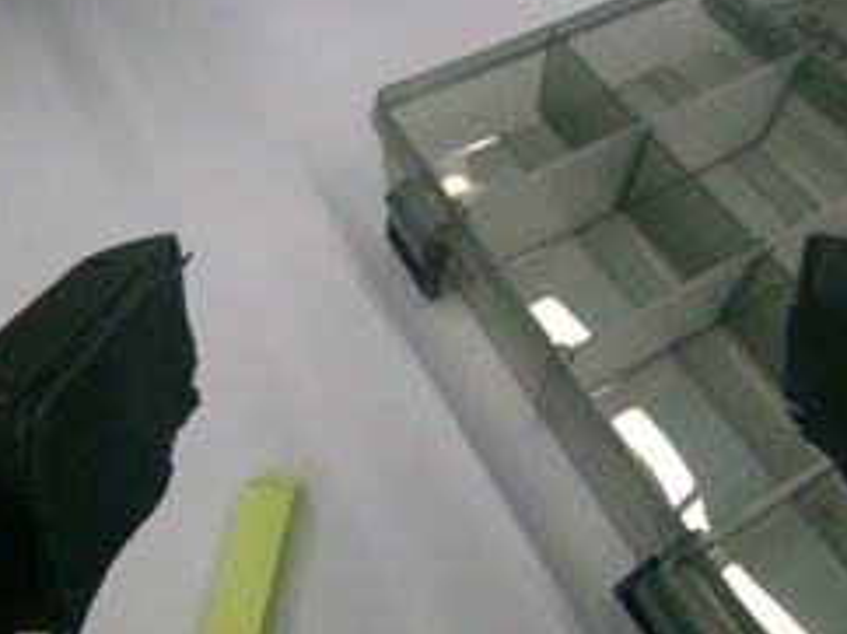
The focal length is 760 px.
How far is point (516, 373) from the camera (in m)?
0.214
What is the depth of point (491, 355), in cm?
22.4
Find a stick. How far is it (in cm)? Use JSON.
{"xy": [257, 555], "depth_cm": 18.2}
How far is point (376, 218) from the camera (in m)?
0.252
